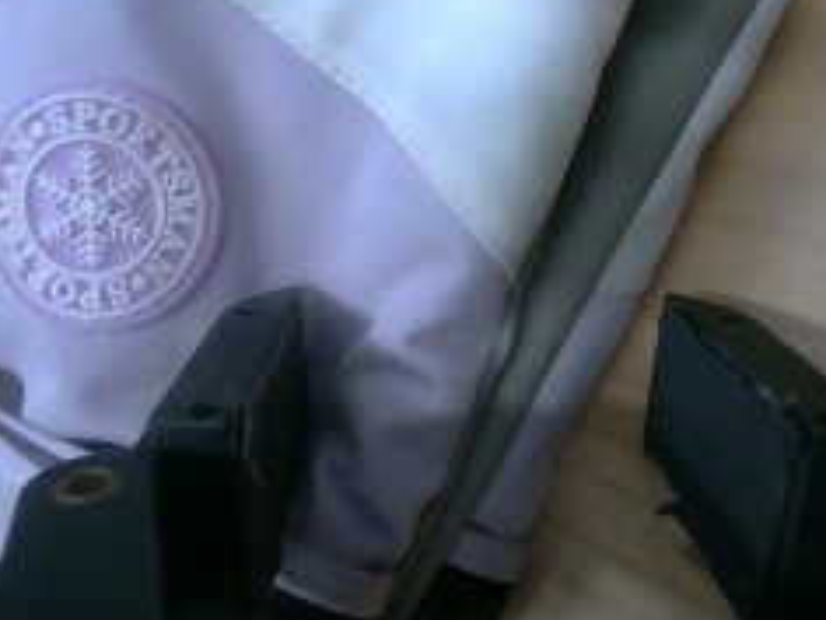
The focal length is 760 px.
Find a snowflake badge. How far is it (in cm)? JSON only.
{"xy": [99, 204], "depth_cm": 9.4}
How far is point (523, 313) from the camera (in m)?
0.094
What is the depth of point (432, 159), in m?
0.092
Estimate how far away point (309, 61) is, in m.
0.095
